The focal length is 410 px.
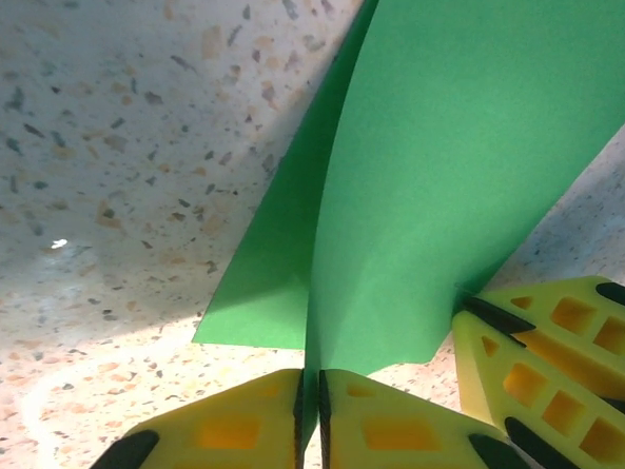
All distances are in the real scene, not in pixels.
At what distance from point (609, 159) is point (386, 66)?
0.338ft

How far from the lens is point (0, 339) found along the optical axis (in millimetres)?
81

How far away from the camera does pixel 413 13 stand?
80 mm

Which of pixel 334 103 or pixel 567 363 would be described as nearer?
pixel 334 103

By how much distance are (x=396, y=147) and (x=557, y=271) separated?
115 millimetres

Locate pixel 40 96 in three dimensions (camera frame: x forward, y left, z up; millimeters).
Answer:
(62, 42, 21)

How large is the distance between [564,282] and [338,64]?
11.0 cm

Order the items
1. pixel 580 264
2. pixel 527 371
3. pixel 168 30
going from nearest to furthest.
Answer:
1. pixel 168 30
2. pixel 527 371
3. pixel 580 264

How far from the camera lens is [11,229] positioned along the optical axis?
2.78 inches

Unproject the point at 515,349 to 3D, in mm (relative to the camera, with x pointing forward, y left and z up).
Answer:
(129, -64, -36)

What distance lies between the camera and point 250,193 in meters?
0.09

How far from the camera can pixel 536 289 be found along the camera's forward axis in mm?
139

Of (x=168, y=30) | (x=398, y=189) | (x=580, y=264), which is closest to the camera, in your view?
(x=168, y=30)

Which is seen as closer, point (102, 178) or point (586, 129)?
point (102, 178)

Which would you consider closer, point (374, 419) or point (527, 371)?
point (374, 419)

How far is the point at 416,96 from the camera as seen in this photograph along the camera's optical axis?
91 mm

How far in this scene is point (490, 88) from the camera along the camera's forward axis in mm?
99

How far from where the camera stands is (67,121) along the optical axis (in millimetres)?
66

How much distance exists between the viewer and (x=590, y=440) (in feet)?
0.39

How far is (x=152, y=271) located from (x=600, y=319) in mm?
130

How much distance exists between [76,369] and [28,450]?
2.9cm

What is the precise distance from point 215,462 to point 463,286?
0.359ft

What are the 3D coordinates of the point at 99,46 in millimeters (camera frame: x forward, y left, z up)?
(62, 33, 29)
